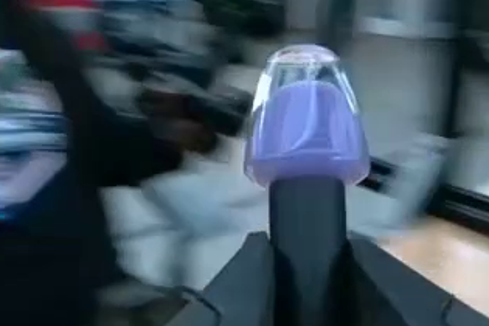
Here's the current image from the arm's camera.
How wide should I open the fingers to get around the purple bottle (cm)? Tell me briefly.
2.3cm or so.
